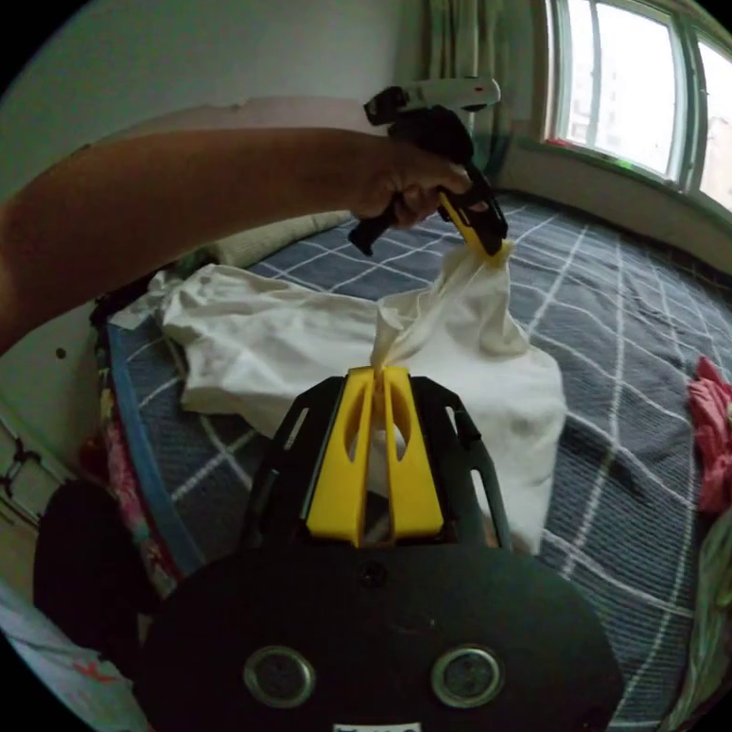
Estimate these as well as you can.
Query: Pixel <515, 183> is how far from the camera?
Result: It's 124.1 centimeters away.
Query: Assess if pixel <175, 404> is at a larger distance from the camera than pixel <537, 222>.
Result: no
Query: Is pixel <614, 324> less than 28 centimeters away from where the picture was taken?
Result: no
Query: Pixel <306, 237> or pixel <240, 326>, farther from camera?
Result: Pixel <306, 237>, it's more distant.
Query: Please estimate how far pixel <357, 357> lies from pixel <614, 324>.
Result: roughly 56.3 centimeters
